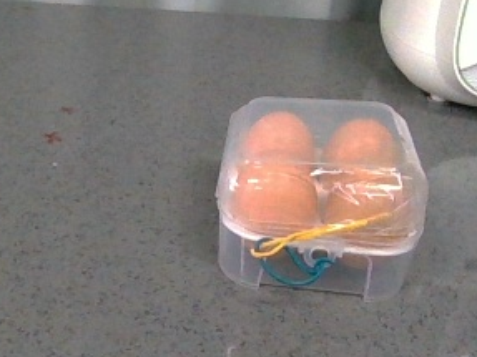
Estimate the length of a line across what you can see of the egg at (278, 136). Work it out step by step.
True size: about 3.6 cm
Edges: (245, 136), (311, 136)
Size in the image = 311 - 245 = 66 px
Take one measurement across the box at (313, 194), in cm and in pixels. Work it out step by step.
True size: about 9.7 cm
Edges: (219, 183), (423, 207)
Size in the image = sqrt((423 - 219)^2 + (207 - 183)^2) = 205 px
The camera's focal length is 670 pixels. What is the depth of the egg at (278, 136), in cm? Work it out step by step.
Depth = focal length * true size / size in the image = 670 * 3.6 / 66 = 36.5 cm
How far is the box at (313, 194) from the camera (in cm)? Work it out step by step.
Depth = focal length * true size / size in the image = 670 * 9.7 / 205 = 31.7 cm
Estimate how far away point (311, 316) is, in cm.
31.8
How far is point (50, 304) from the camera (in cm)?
31.5
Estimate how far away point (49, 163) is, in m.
0.432
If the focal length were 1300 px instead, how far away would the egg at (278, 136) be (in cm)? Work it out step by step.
Depth = focal length * true size / size in the image = 1300 * 3.6 / 66 = 70.9 cm
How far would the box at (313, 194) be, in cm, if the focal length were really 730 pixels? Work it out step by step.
Depth = focal length * true size / size in the image = 730 * 9.7 / 205 = 34.5 cm
